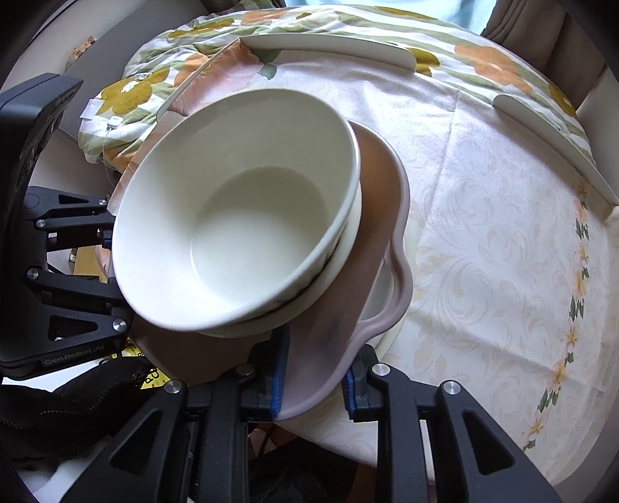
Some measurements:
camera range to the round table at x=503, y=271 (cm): 14.7
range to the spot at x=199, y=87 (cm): 23.4
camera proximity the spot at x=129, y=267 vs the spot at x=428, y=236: spot at x=129, y=267
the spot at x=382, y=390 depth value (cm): 7.2
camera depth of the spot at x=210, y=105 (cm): 9.8
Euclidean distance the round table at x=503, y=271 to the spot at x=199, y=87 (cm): 40.8
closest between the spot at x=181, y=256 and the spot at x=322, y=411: spot at x=181, y=256
